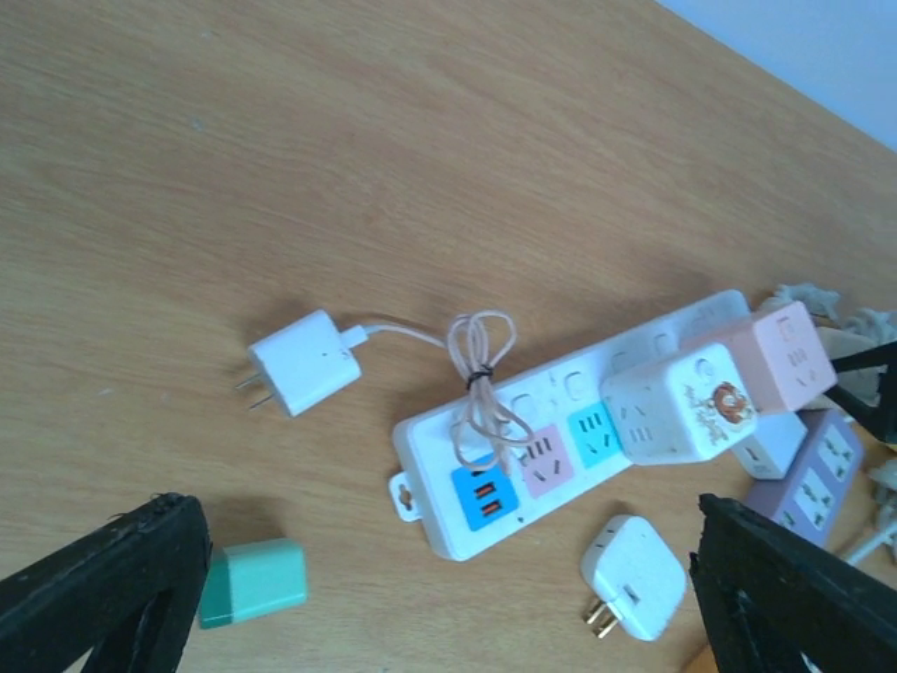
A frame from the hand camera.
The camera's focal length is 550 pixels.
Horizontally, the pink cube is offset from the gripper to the right.
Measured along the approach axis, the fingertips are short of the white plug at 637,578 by 170 mm.
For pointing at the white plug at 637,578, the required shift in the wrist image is down.
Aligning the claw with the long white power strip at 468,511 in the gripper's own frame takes 10 mm to the right and 140 mm down.
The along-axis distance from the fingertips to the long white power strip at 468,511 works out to 150 mm.
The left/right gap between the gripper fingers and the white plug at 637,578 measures 117 mm to the right.
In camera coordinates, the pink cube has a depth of 336 mm.
